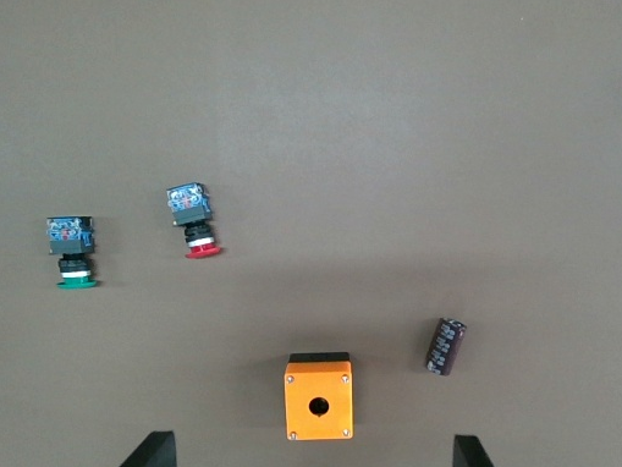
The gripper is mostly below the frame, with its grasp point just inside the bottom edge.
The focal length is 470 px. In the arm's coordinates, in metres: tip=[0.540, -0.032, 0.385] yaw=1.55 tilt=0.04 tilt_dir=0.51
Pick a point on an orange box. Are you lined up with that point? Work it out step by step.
Orange box: at (318, 379)
Spot straight below the gripper: (330, 275)
Gap right in the picture ≈ -0.015 m
Gap up in the picture ≈ -0.103 m
Picture right, in the arm's axes = (cos(yaw), sin(yaw)) = (cos(1.55), sin(1.55)) = (0.021, 1.000)
Picture up, in the arm's axes = (-sin(yaw), cos(yaw)) = (-1.000, 0.021)
Move = gap right × picture right + gap up × picture up = -0.015 × (0.021, 1.000) + (-0.103) × (-1.000, 0.021) = (0.103, -0.017) m
Goal = tip + move = (0.540, -0.032) + (0.103, -0.017) = (0.643, -0.049) m
Distance to move = √(0.103² + (-0.017)²) = 0.104 m
Lined up (within 0.02 m)? 0.104 ≥ 0.02, so no
